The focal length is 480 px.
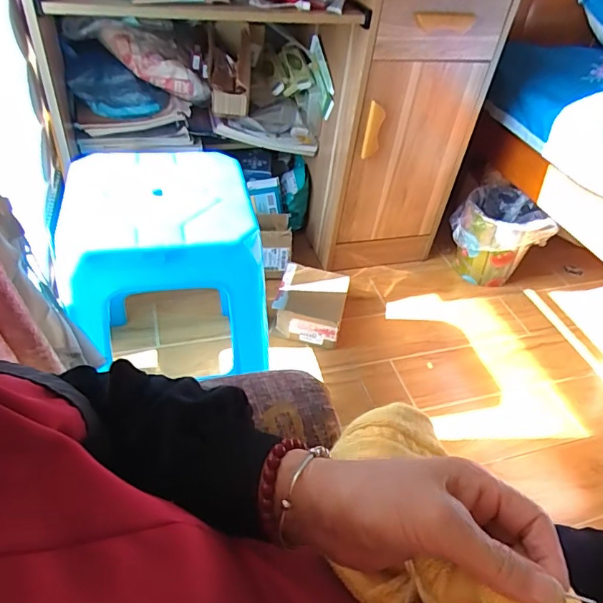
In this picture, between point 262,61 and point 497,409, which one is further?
point 262,61

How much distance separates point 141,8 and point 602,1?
1.356m

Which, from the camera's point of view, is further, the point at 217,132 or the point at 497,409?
the point at 217,132

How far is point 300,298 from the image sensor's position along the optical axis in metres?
1.192

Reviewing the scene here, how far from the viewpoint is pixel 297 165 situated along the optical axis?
1.449m

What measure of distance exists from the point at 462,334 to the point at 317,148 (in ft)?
2.083

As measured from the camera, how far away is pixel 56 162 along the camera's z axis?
1000 millimetres

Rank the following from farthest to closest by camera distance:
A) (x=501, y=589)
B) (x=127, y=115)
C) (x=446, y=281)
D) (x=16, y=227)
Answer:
(x=446, y=281)
(x=127, y=115)
(x=16, y=227)
(x=501, y=589)

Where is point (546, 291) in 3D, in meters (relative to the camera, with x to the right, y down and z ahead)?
(0.753, -0.030, 1.464)

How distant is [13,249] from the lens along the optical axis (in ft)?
1.680

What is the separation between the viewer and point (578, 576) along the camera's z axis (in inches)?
22.64

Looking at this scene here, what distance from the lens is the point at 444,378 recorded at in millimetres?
1152

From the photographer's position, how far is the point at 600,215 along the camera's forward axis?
1.195m

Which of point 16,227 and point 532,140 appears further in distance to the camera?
point 532,140

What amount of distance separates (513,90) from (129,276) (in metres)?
1.131

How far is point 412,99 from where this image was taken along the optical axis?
112.2cm

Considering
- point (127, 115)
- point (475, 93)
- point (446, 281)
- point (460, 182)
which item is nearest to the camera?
point (127, 115)

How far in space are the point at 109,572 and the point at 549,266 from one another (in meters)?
1.639

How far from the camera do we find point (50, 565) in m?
0.174

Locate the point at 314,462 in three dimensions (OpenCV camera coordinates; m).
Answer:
(0.007, 0.095, 0.281)

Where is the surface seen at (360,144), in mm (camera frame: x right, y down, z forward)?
(144, -382, 1159)

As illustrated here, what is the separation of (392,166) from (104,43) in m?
0.718

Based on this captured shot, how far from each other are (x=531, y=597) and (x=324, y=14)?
3.206 ft
